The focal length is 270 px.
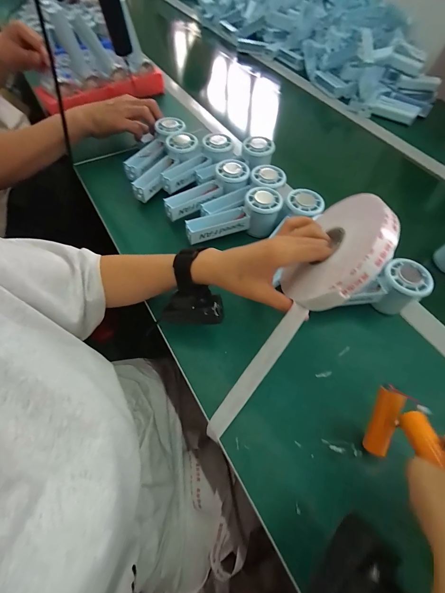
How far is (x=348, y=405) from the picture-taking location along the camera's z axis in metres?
0.315

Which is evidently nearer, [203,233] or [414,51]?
[203,233]

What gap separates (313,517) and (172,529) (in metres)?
0.216

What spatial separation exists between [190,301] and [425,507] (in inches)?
9.54

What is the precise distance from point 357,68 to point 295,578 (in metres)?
0.982

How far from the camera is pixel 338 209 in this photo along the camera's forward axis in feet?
0.908

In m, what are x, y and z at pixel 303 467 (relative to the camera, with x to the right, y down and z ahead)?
(0.083, 0.176, 0.277)

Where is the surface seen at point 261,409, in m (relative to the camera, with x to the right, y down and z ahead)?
(0.045, 0.129, 0.308)

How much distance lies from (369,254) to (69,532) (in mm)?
291

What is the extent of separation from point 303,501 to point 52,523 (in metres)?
0.214

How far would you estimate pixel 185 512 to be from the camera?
15.10 inches

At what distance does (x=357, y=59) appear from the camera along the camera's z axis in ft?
2.210

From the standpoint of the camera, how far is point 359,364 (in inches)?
13.63

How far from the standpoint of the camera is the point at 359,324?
0.370m

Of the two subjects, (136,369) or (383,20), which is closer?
(136,369)

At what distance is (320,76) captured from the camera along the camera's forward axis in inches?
29.21

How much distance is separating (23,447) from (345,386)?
1.050 feet

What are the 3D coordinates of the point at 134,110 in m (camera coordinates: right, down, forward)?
(-0.161, -0.341, 0.495)

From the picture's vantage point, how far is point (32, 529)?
172mm

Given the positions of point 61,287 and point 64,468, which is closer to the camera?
point 64,468

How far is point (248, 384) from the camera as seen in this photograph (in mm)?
276

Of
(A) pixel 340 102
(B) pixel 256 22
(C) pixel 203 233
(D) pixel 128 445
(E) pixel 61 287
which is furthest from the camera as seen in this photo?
(B) pixel 256 22

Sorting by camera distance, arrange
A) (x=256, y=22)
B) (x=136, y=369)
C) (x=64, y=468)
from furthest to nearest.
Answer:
(x=256, y=22) > (x=136, y=369) > (x=64, y=468)
